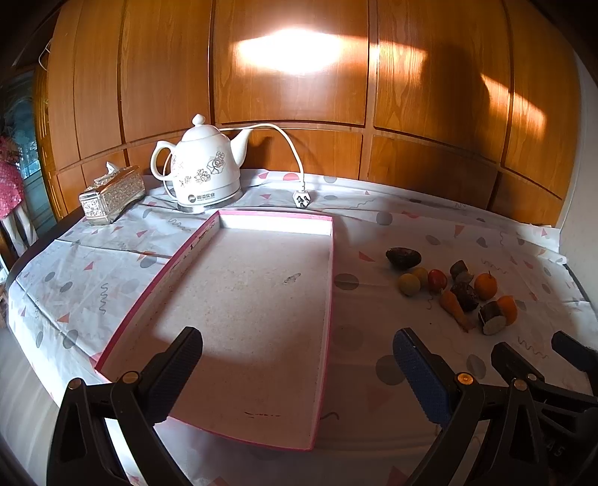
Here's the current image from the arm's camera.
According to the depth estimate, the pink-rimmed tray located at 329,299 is 21 centimetres from the camera.
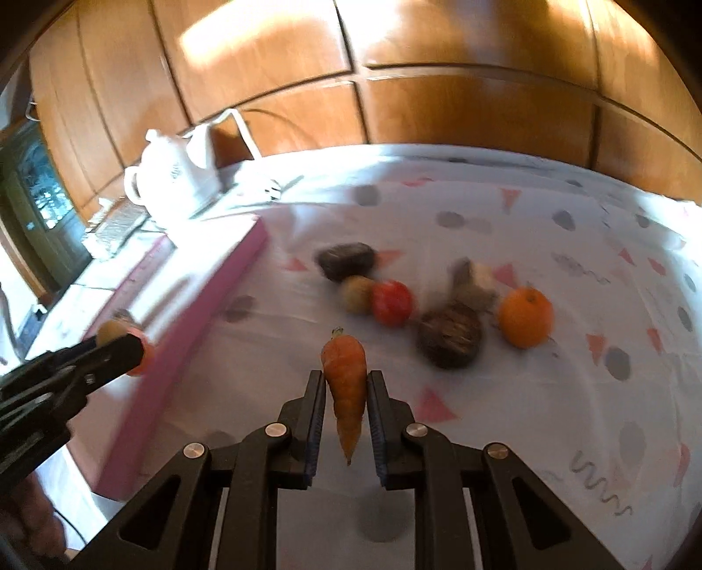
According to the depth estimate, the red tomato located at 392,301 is 17 centimetres from the camera.
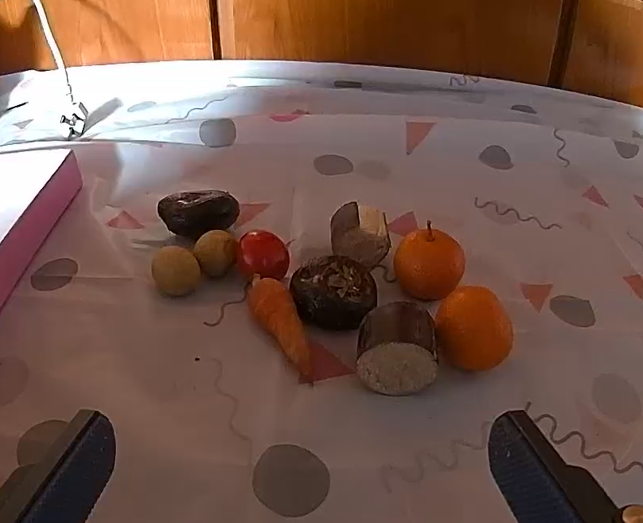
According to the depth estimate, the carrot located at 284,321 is 23 centimetres from the camera.
